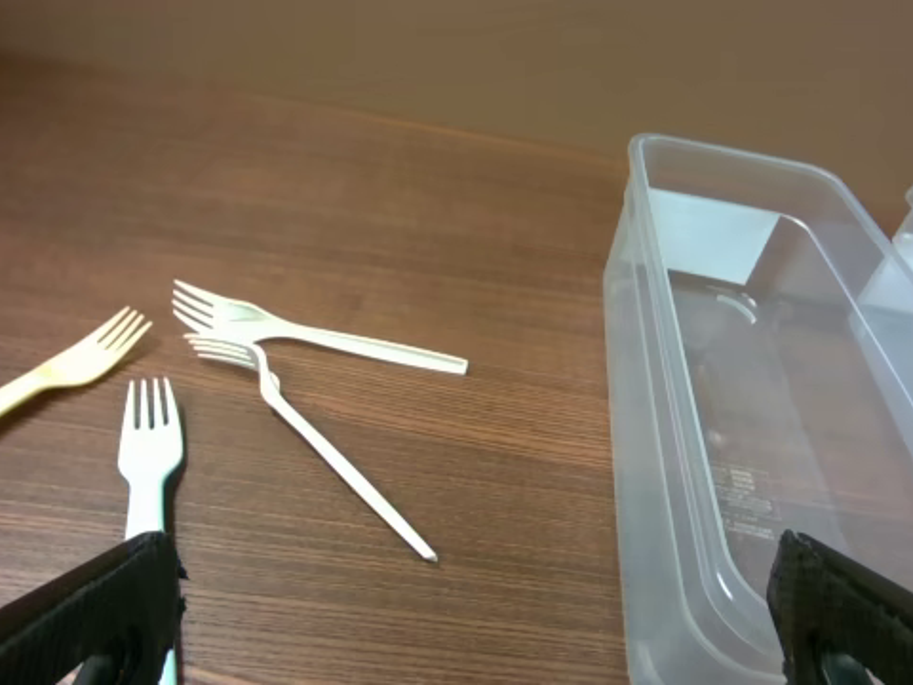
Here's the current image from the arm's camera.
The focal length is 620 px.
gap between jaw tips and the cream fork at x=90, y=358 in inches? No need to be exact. 11 inches
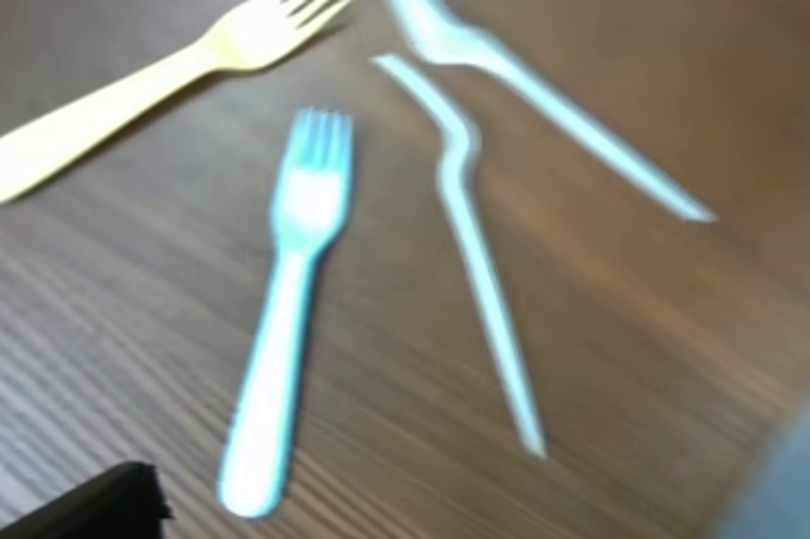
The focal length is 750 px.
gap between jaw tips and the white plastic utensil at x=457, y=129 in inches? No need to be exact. 9 inches
